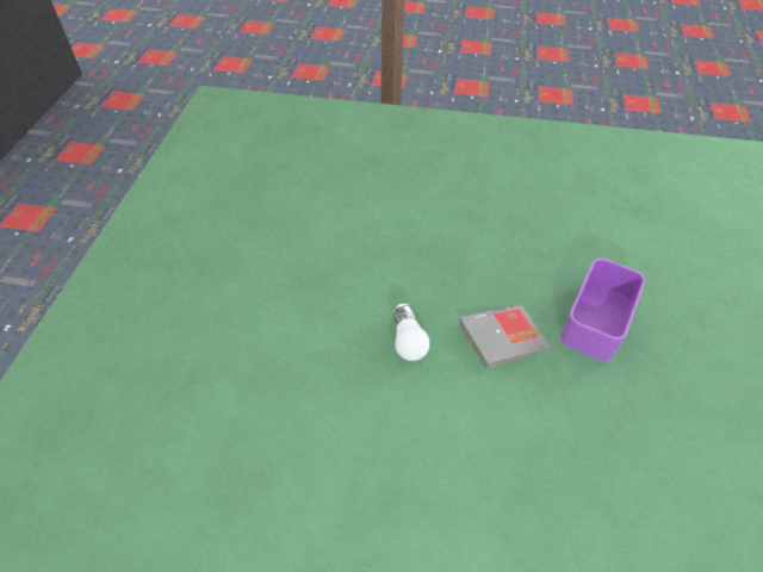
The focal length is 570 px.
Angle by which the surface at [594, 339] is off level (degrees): 89°
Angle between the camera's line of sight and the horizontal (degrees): 50°
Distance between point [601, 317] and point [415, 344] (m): 0.172 meters
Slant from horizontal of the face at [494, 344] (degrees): 9°
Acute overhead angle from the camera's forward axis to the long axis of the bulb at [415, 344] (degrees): 13°
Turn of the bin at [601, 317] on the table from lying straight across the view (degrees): 60°
